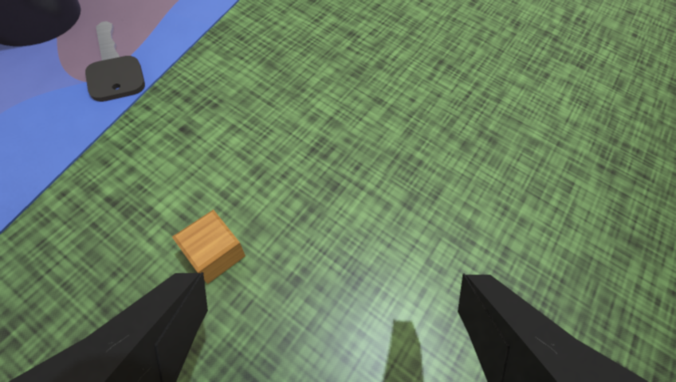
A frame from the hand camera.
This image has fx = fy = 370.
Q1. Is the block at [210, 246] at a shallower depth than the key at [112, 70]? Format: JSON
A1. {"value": true}

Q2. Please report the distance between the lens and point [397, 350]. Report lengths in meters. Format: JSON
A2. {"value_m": 0.140}

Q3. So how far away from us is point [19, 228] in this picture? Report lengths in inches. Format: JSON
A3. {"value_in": 6.0}

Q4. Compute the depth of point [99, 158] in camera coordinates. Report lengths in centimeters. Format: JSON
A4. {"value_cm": 17.0}

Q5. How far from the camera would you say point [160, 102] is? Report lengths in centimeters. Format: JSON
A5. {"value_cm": 18.8}

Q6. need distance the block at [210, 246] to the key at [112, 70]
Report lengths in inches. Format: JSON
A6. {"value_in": 4.7}

